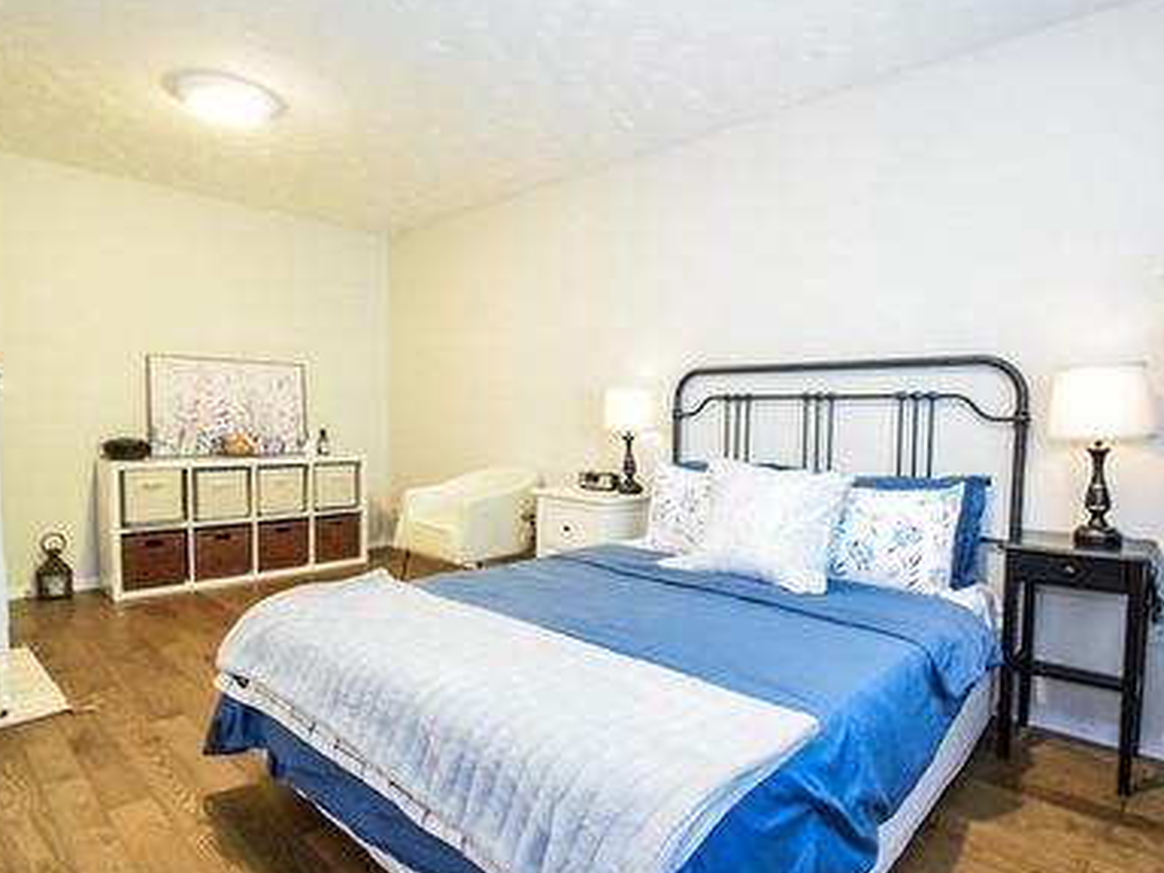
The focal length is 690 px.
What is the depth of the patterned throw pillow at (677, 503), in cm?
289.1
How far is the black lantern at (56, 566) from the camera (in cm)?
394.1
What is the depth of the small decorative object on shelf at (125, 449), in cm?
410.2
